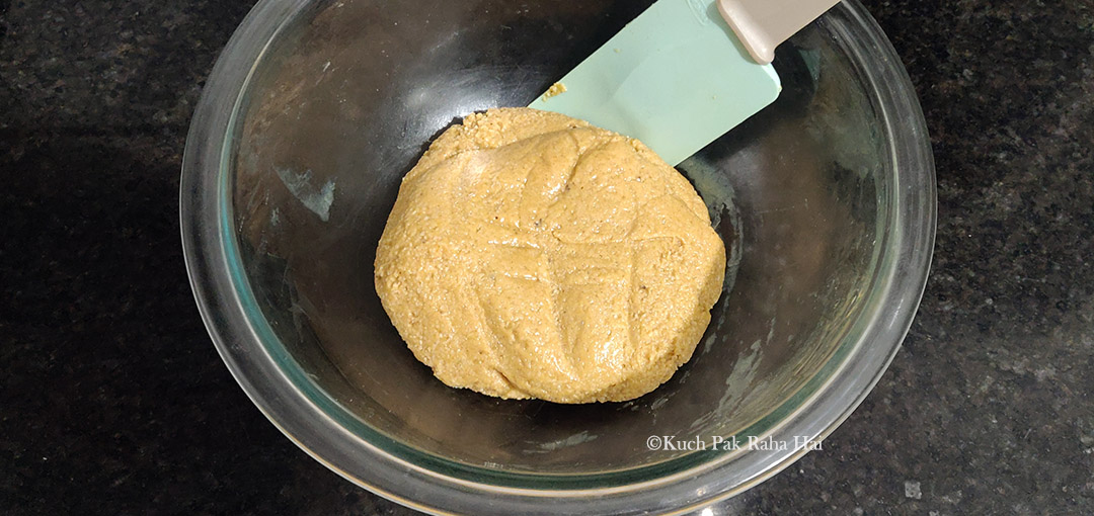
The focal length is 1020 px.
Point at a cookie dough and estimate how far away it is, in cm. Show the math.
Pixel: (549, 259)
Edges: (385, 230), (720, 292)
Size in pixels = sqrt((720 - 385)**2 + (292 - 230)**2) = 341 px
Actual size ~ 11.3 cm
Depth = focal length * actual size / size in pixels = 1020 * 11.3 / 341 = 33.8 cm
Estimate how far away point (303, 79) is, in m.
0.33
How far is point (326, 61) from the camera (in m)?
0.34
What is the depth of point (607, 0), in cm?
35.7
